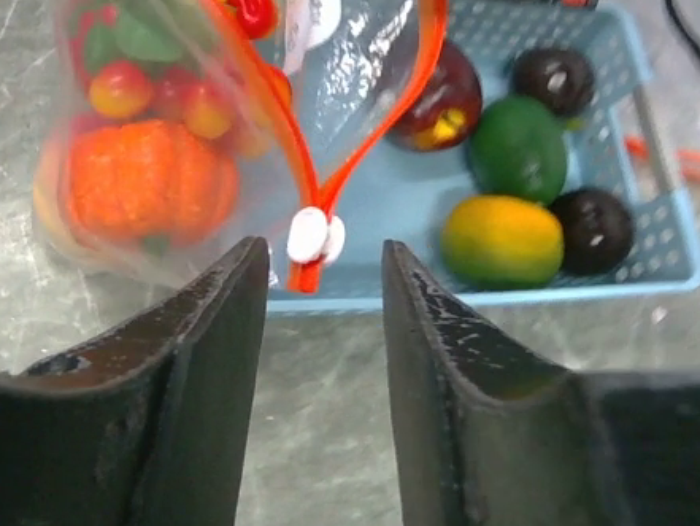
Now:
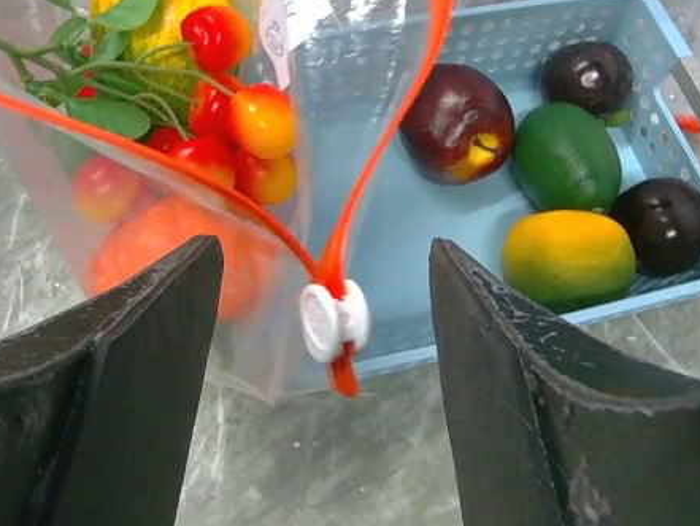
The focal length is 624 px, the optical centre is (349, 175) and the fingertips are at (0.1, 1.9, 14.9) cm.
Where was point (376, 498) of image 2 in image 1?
[282, 428]
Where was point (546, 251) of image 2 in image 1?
[488, 232]
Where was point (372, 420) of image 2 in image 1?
[291, 356]
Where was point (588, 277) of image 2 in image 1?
[520, 263]
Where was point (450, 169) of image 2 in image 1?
[413, 136]
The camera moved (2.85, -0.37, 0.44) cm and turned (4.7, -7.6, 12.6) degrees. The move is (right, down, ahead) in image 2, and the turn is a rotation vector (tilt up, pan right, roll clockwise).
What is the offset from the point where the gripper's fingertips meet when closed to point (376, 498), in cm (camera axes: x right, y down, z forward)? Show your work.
Same point in image 1: (282, 428)
Lens distortion: small
With the camera's turn undone = (282, 428) rotated by (-4.7, 7.6, -12.6) degrees = (428, 489)
Disparity in x = 428 - 376 = 52 px
Pixels from centre = 428 - 349 = 79 px
Depth = (focal length × move right - pixels from centre × move ahead) / disparity = (624 × 2.85 - 79 × 0.44) / 52 = (1778.4 - 34.76) / 52 = 1743.64 / 52 = 33.5 cm
Right of the camera ≈ 1.5 cm
Down from the camera ≈ 17.5 cm
From the fingertips = (right, down, depth) - fingertips = (1.5, 17.5, 33.5) - (0.1, 1.9, 14.9) = (1.4, 15.6, 18.6) cm
Between the fingers? no
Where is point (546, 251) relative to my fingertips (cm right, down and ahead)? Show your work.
Same point in image 1: (488, 232)
Lens distortion: small
With the camera's turn undone = (488, 232) rotated by (-4.7, 7.6, -12.6) degrees = (595, 244)
Disparity in x = 595 - 546 = 49 px
Pixels from centre = 595 - 349 = 246 px
Depth = (focal length × move right - pixels from centre × move ahead) / disparity = (624 × 2.85 - 246 × 0.44) / 49 = (1778.4 - 108.24) / 49 = 1670.16 / 49 = 34.1 cm
Right of the camera = (x - centre x) × depth / focal length = (546 - 349) × 34.1 / 624 = 10.8 cm
Down from the camera = (y - centre y) × depth / focal length = (251 - 175) × 34.1 / 624 = 4.2 cm
From the fingertips = (right, down, depth) - fingertips = (10.8, 4.2, 34.1) - (0.1, 1.9, 14.9) = (10.7, 2.3, 19.2) cm
Between the fingers? no
